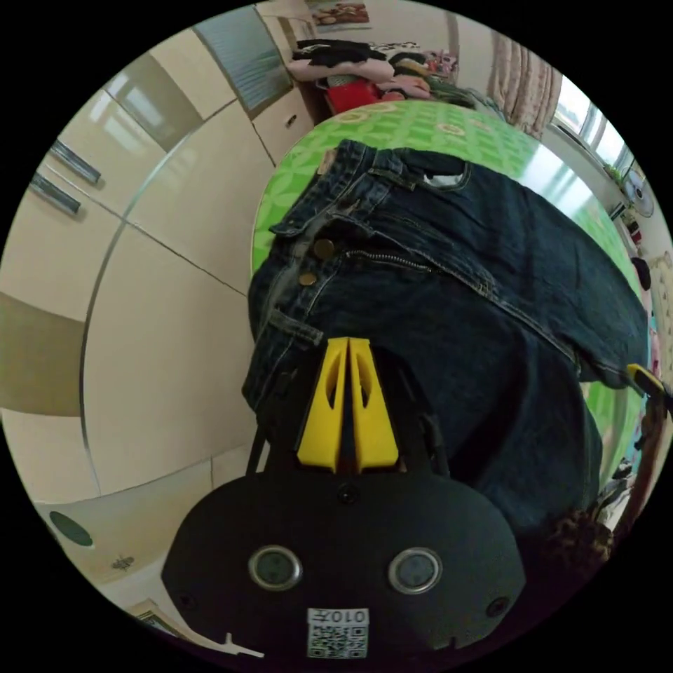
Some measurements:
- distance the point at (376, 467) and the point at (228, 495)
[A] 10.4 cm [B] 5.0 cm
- B
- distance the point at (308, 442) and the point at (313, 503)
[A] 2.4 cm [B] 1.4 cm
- A
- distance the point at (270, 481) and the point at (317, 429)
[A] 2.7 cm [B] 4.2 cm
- A
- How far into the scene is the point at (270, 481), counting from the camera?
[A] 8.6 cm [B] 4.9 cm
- B
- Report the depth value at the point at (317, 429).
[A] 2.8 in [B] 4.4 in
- A
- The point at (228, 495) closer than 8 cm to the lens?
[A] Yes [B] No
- A
